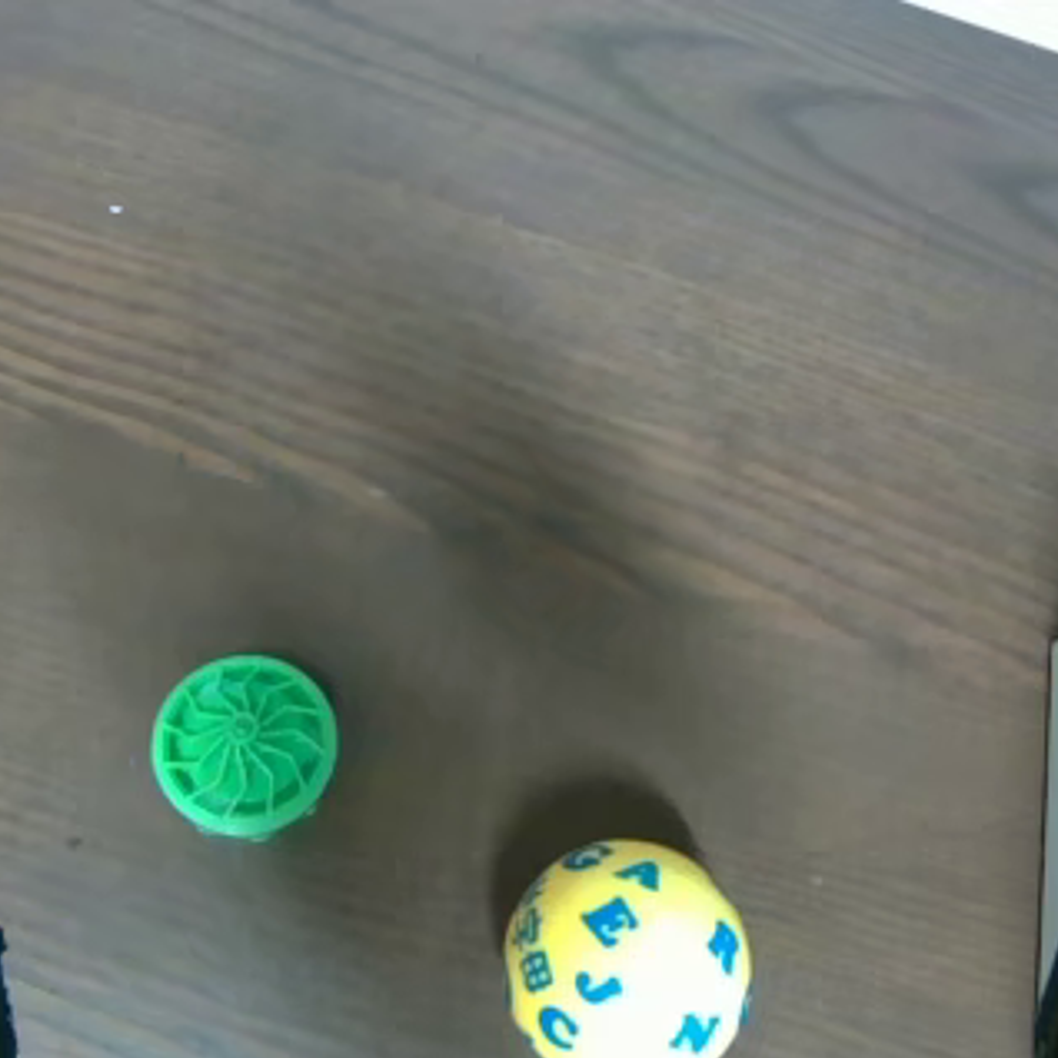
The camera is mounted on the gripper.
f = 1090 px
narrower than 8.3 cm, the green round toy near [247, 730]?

Yep.

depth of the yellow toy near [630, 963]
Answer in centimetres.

26.5

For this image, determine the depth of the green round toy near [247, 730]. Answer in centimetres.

30.8

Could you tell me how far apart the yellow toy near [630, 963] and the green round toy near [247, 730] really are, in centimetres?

12.4

